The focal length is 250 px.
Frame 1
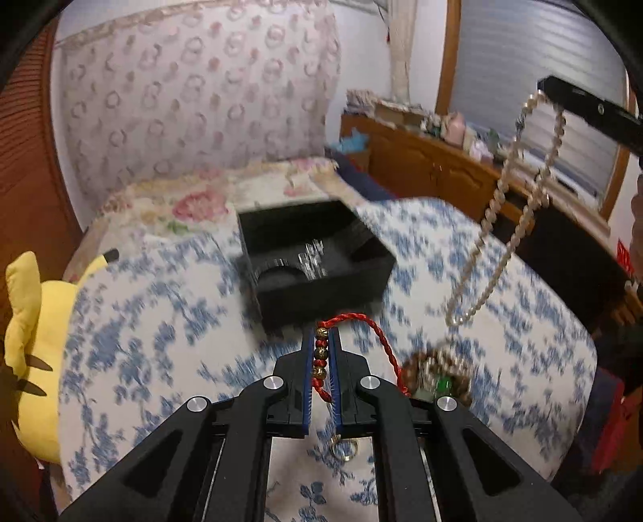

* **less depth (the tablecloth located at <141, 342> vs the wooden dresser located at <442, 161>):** The tablecloth
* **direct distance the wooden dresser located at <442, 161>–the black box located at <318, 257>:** 1.413 m
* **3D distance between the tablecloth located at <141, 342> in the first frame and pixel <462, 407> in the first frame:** 0.256 m
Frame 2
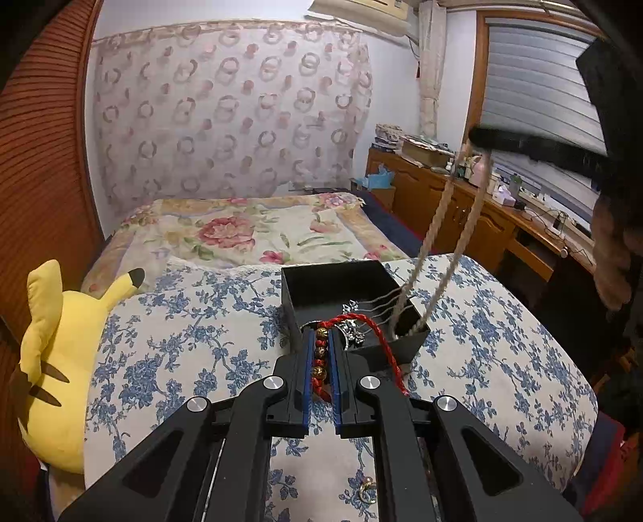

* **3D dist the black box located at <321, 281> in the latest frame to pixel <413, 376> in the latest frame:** 0.158 m
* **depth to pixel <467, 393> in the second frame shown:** 0.223 m
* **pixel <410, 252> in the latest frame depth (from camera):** 1.028 m
